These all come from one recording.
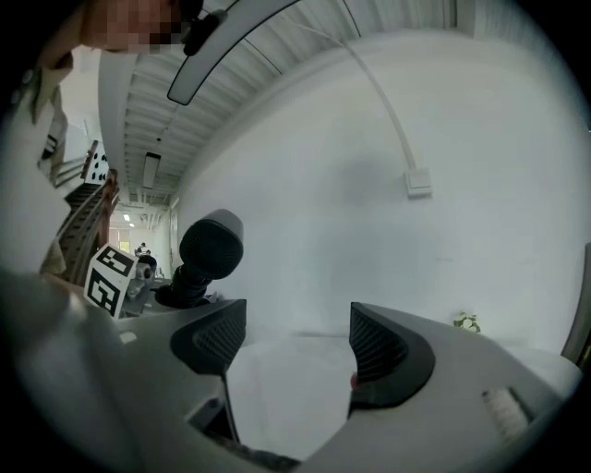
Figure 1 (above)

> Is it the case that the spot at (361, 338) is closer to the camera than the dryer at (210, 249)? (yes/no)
Yes.
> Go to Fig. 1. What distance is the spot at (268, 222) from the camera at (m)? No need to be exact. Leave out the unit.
0.76
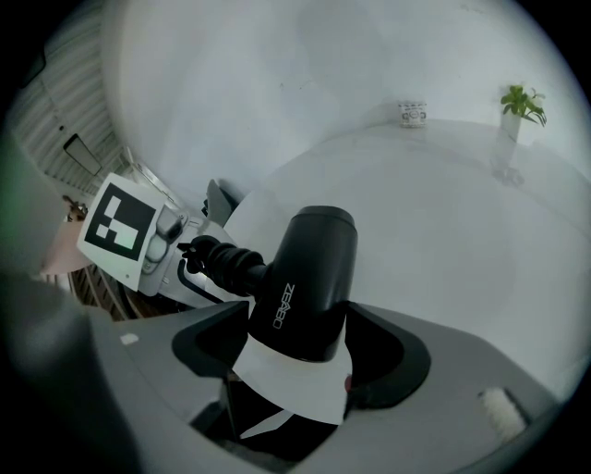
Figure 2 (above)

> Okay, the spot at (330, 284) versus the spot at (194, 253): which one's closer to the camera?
spot at (330, 284)
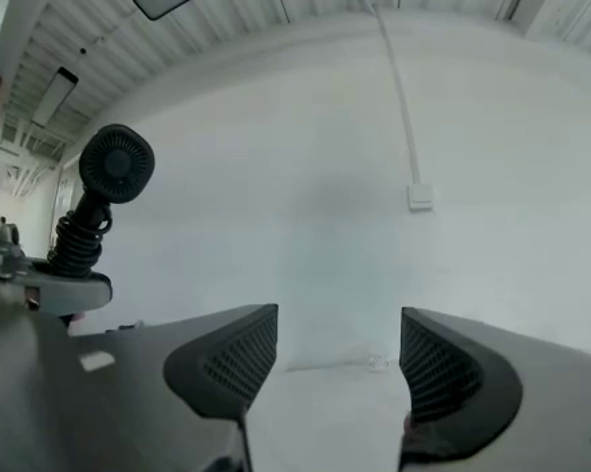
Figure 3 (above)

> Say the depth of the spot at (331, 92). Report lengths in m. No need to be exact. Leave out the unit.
0.77
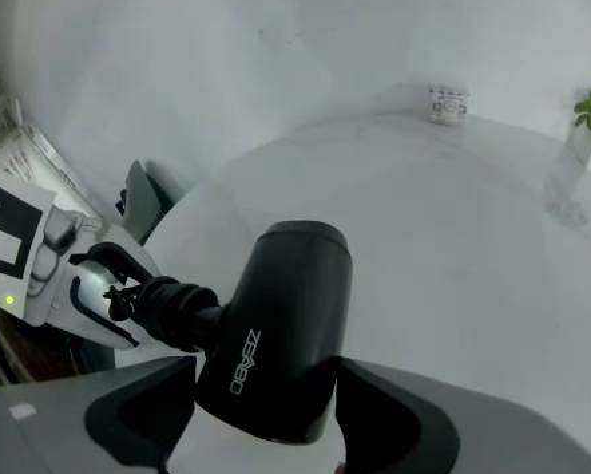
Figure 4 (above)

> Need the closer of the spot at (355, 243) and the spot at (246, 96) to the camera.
spot at (355, 243)
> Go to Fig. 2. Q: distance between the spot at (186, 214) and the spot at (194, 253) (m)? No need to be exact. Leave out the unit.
0.05
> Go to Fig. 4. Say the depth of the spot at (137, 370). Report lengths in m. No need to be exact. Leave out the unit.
0.06
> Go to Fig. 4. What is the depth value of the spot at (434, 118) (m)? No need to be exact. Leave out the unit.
0.33
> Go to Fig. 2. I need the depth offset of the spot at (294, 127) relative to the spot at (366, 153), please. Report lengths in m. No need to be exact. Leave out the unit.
0.19
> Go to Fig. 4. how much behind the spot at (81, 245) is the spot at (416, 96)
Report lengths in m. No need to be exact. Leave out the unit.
0.24
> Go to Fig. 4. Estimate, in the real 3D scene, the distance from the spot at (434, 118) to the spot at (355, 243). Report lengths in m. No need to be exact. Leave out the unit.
0.34
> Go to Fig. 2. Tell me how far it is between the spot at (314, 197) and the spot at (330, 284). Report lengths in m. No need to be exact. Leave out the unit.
0.19
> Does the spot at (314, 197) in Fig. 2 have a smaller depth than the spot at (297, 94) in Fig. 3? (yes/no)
Yes.
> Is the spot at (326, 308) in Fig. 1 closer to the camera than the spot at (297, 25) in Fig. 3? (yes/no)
Yes.
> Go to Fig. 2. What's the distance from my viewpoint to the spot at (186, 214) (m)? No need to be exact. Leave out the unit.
0.15
